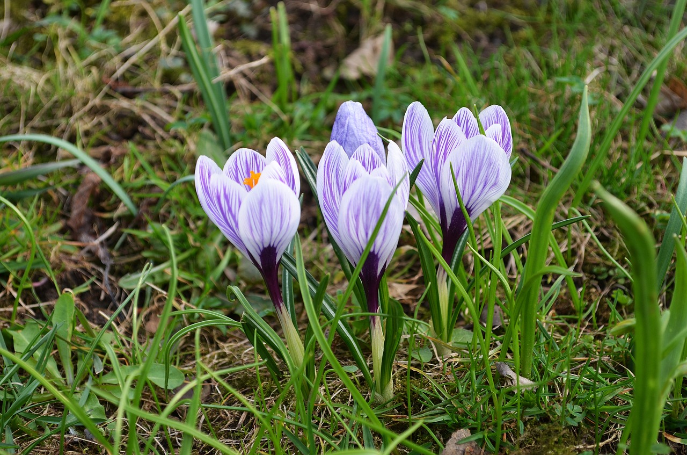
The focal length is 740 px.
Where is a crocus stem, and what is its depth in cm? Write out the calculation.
Location: (284, 317)
Endpoints: (266, 268), (300, 365)
Span in the image = √((300 - 266)² + (365 - 268)²) = 103 px
Real span ≈ 4.2 cm
Depth = focal length · real span / span in the image = 740 · 4.2 / 103 = 30.2 cm
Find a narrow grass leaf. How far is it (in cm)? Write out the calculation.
Location: (543, 233)
Endpoints: (520, 373), (584, 88)
Span in the image = √((584 - 520)² + (373 - 88)²) = 292 px
Real span ≈ 10.8 cm
Depth = focal length · real span / span in the image = 740 · 10.8 / 292 = 27.4 cm
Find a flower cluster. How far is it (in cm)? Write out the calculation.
Location: (360, 200)
Endpoints: (225, 236), (508, 156)
Span in the image = √((508 - 225)² + (236 - 156)²) = 294 px
Real span ≈ 11.5 cm
Depth = focal length · real span / span in the image = 740 · 11.5 / 294 = 28.9 cm
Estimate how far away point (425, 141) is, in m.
0.306
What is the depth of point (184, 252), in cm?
45.5
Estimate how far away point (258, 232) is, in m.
0.280
